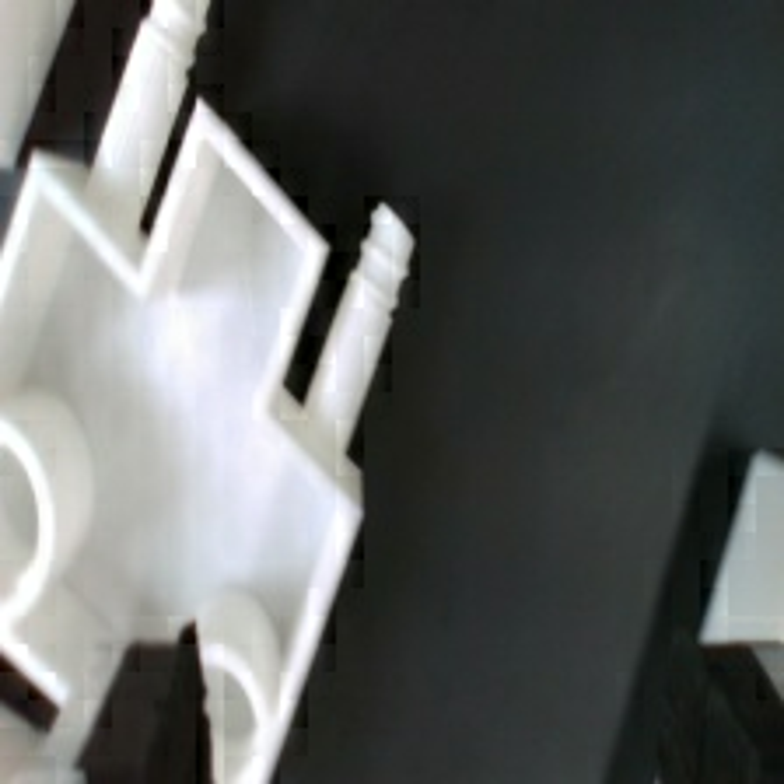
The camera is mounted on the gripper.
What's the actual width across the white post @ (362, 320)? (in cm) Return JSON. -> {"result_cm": 1.4}
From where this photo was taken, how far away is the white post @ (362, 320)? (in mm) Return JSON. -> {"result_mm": 164}
